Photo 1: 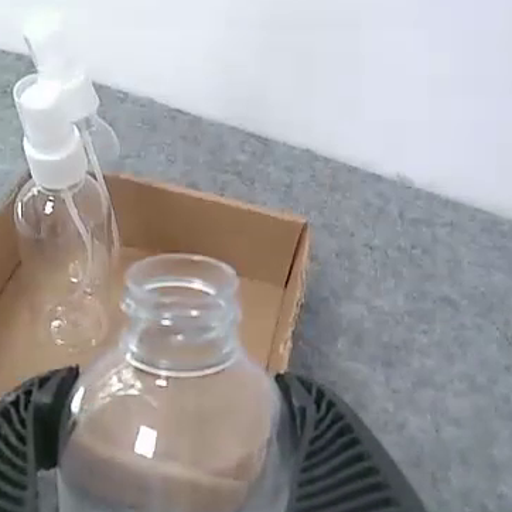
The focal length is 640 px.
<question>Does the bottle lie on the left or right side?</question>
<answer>left</answer>
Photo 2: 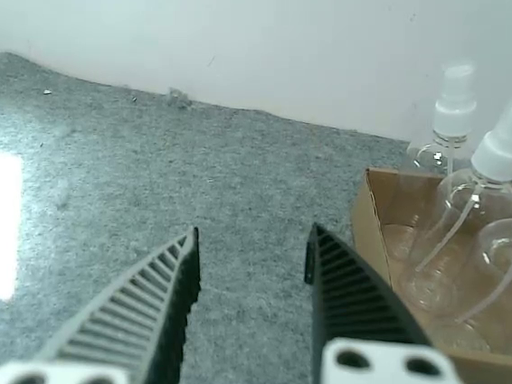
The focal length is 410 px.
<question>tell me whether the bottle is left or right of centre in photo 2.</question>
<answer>right</answer>
